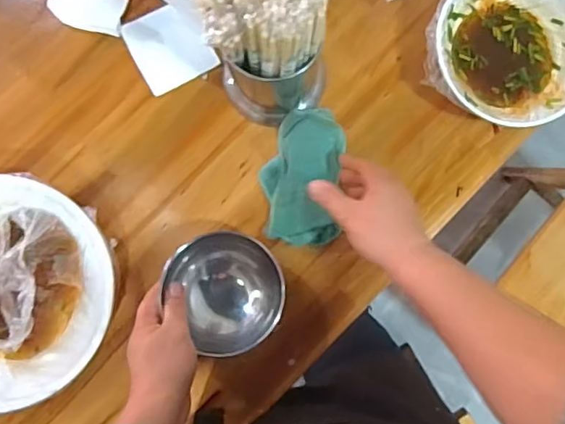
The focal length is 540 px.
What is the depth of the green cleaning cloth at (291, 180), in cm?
63.8
